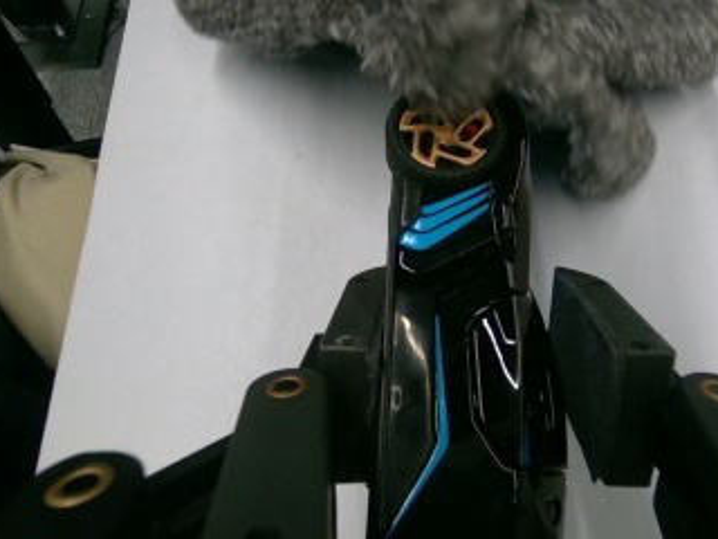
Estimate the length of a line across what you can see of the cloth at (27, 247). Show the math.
True size ~ 9.5 cm
Edge pixels: (12, 319), (47, 152)
Size in the image = sqrt((47 - 12)**2 + (319 - 152)**2) = 171 px
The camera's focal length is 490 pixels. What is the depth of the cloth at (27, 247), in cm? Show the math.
Depth = focal length * true size / size in the image = 490 * 9.5 / 171 = 27.2 cm
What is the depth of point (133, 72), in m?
0.177
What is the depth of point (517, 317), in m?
0.079
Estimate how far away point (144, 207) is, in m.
0.156
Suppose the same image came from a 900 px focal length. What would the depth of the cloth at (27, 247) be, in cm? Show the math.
Depth = focal length * true size / size in the image = 900 * 9.5 / 171 = 50.0 cm
